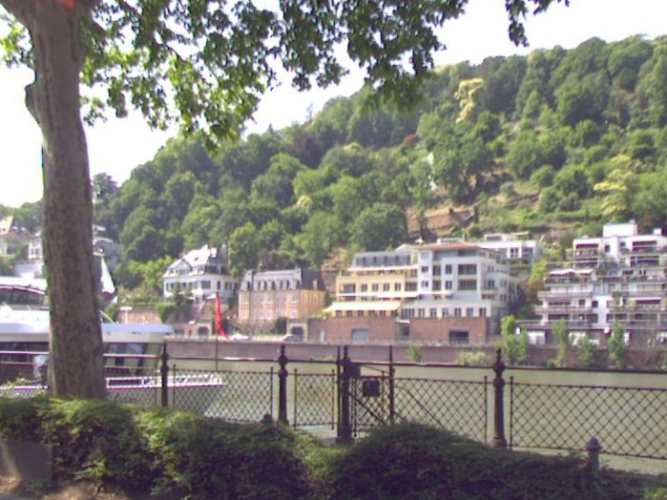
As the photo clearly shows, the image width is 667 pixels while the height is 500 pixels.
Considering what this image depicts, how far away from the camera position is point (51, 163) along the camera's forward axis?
12.4 metres

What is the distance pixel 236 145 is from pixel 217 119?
0.75 meters

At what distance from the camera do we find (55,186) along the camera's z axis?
12214 millimetres

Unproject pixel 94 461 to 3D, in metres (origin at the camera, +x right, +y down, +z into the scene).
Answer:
(-2.27, 1.94, 8.85)

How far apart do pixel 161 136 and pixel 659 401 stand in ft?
48.7

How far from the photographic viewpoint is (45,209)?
12.3 m

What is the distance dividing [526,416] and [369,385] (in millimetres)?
2523

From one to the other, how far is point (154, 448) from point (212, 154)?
14.2m

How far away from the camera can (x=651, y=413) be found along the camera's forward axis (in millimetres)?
9750

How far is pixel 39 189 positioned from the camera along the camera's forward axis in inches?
487

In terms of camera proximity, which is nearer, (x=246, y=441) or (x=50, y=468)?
(x=246, y=441)

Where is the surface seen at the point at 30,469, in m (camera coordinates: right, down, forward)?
(-3.17, 2.22, 9.69)

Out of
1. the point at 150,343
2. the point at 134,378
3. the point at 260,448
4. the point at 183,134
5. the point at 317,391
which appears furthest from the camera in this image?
the point at 150,343

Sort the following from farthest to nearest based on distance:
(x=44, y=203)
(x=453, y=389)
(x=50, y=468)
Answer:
(x=44, y=203), (x=453, y=389), (x=50, y=468)

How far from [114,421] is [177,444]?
101 centimetres

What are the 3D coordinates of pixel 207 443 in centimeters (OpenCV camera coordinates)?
(-106, 158, 790)

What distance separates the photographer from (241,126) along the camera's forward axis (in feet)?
74.2

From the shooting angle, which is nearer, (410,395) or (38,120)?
(410,395)

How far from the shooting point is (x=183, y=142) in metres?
21.9

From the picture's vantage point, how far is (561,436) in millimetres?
10555

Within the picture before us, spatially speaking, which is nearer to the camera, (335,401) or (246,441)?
(246,441)

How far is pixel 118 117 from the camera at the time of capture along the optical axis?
21334mm

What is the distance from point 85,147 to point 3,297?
35972 millimetres
